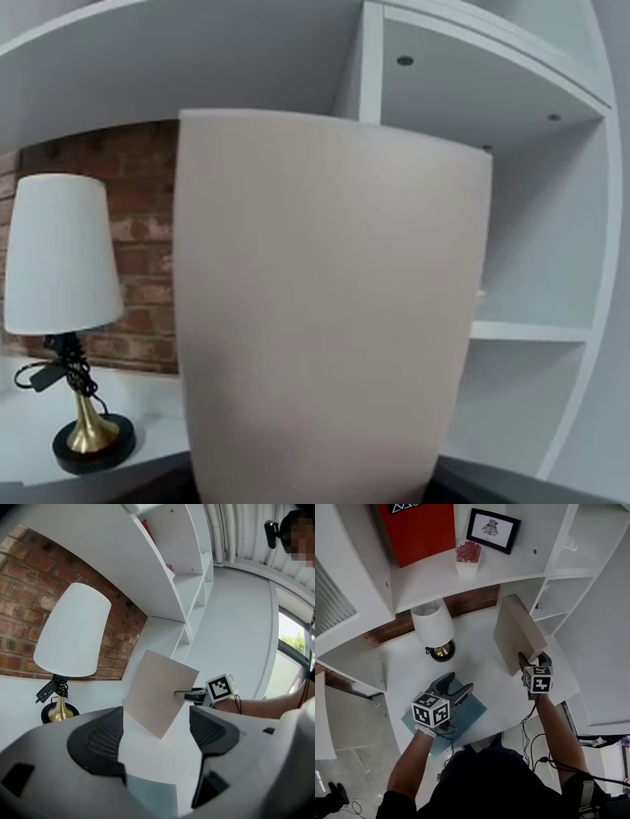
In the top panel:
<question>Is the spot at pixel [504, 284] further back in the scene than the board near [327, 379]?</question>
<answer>Yes.</answer>
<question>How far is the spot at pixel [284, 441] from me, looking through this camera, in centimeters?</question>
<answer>Estimated at 4.5 cm.</answer>
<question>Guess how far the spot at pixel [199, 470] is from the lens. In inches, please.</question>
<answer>Close to 1.7 in.</answer>
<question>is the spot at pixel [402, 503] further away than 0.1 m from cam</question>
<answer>No.</answer>
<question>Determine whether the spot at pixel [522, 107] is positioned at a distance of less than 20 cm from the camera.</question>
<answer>No.</answer>
